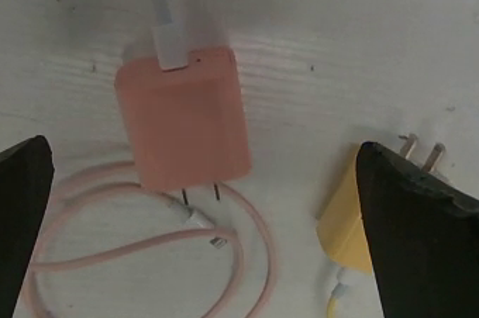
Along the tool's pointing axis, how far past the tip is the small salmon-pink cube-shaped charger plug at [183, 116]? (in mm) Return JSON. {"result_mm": 28}
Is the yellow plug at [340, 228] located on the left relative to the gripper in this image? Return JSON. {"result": false}
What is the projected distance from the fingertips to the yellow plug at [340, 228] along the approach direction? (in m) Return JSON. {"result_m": 0.014}
